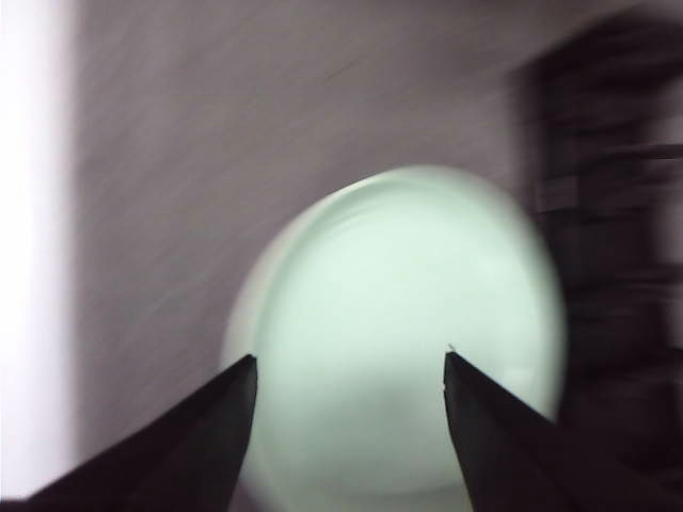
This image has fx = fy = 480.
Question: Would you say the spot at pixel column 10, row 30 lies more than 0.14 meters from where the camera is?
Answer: yes

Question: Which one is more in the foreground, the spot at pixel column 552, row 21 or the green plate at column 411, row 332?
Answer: the green plate at column 411, row 332

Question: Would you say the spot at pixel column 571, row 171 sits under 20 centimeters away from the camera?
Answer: no

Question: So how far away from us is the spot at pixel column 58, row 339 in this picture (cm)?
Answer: 23.0 centimeters

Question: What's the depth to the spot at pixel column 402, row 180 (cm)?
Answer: 28.6 centimeters

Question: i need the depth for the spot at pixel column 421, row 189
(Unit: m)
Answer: 0.286 meters

